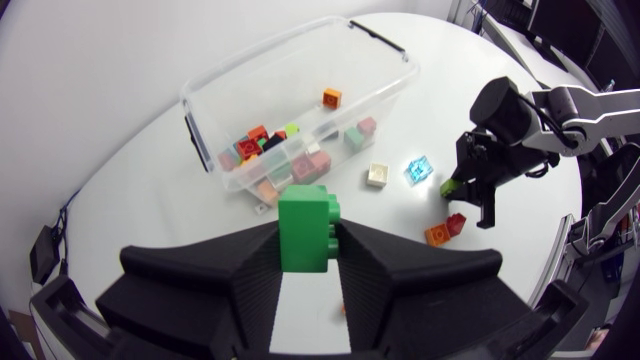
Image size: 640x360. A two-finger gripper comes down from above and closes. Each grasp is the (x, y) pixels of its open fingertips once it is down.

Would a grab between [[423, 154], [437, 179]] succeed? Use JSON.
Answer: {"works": false, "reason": "slips"}

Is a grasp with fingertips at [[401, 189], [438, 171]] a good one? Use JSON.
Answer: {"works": false, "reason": "slips"}

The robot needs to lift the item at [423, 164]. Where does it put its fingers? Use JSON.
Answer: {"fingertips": [[409, 155], [429, 185]]}

